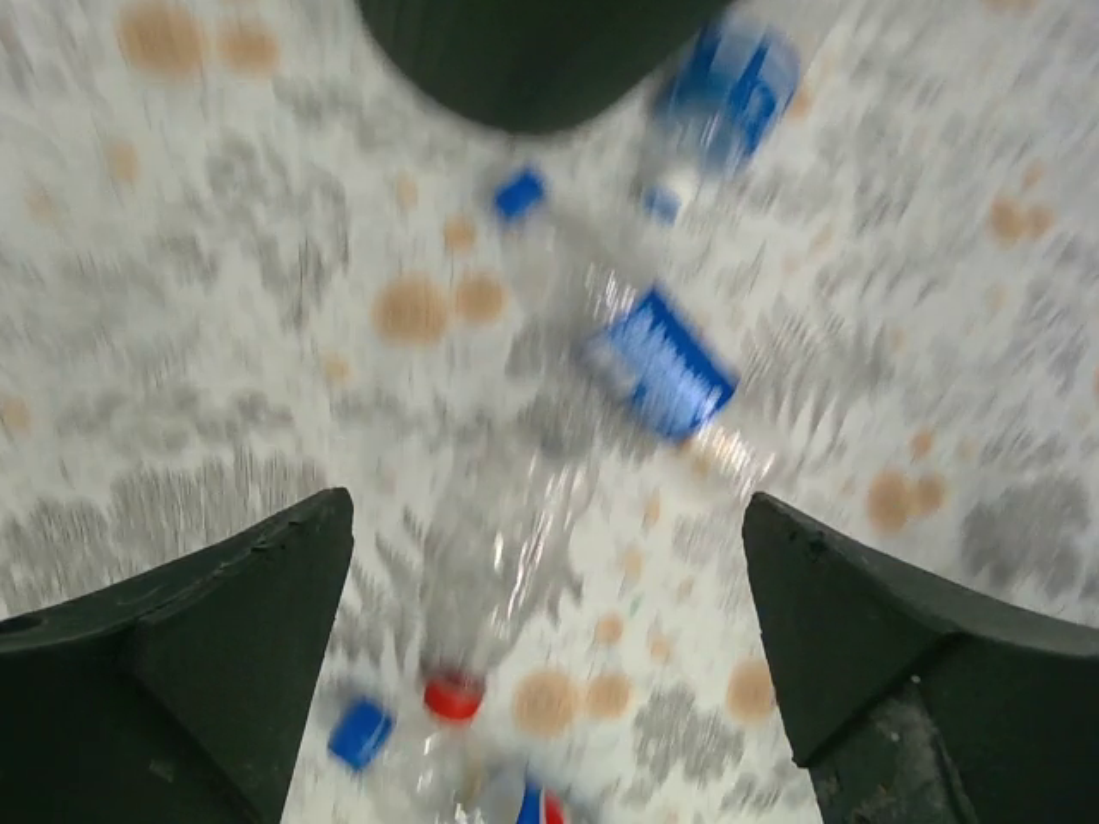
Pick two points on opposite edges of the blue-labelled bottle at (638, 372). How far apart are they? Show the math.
True size ≈ 24.8 cm
Opposite edges: (494, 195), (741, 499)
Size in the image = √((741 − 494)² + (499 − 195)²) = 392 px
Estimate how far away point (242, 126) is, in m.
0.347
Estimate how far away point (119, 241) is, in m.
0.325
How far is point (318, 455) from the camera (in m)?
0.353
